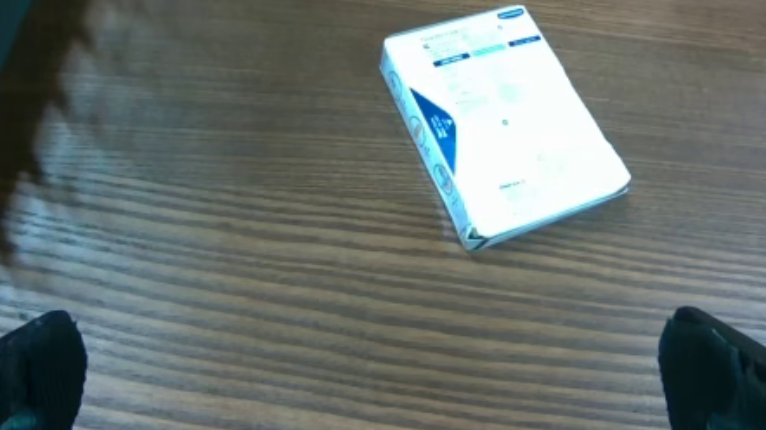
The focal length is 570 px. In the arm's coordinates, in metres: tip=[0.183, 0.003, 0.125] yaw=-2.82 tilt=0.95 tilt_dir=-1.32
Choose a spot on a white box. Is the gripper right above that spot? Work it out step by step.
White box: pixel (522, 160)
Spot straight below the gripper: (335, 398)
Gap right in the image ~ 0.077 m
Gap up in the image ~ 0.096 m
Image right, in the arm's axes = (cos(yaw), sin(yaw)) = (cos(-2.82), sin(-2.82)) = (-0.949, -0.316)
Image up, in the arm's axes = (-sin(yaw), cos(yaw)) = (0.316, -0.949)
Move = gap right * image right + gap up * image up = 0.077 * (-0.949, -0.316) + 0.096 * (0.316, -0.949) = (-0.043, -0.115) m
Target = tip + move = (0.183, 0.003) + (-0.043, -0.115) = (0.140, -0.112) m
Length of the move = sqrt((-0.043)**2 + (-0.115)**2) = 0.123 m
Lined up (within 0.02 m)? 0.123 >= 0.02, so no
